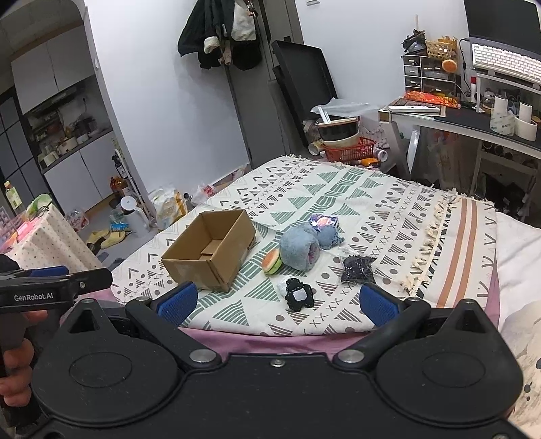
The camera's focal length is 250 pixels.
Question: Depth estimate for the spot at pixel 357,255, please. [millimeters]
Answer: About 500 millimeters.

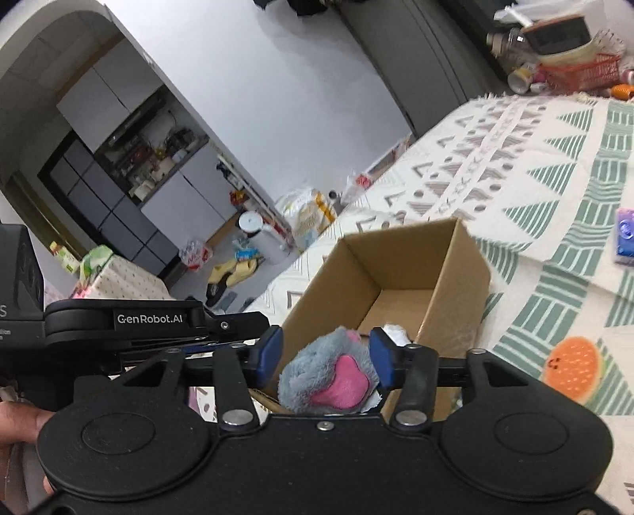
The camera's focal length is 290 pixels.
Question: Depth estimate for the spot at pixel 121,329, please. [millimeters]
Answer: About 106 millimeters.

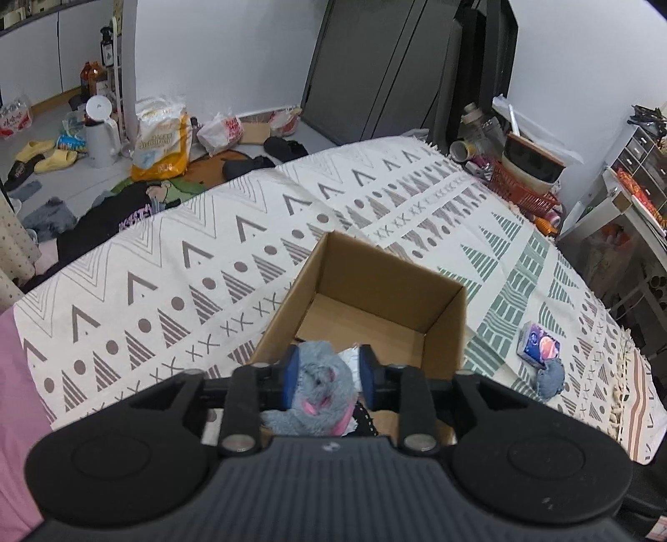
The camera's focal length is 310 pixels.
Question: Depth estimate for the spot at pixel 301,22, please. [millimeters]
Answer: About 1079 millimeters.

